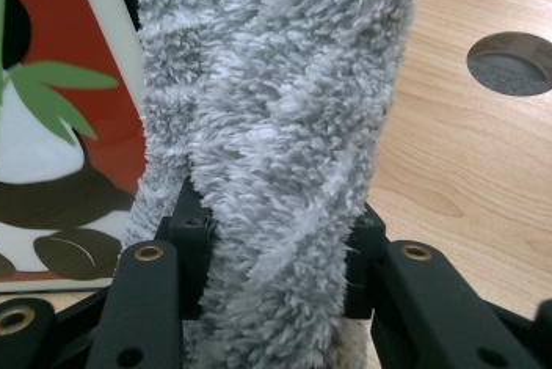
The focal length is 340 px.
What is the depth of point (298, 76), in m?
0.072
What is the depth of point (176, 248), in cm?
7.3
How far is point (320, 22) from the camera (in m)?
0.070
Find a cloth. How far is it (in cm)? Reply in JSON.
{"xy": [272, 134], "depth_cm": 7.3}
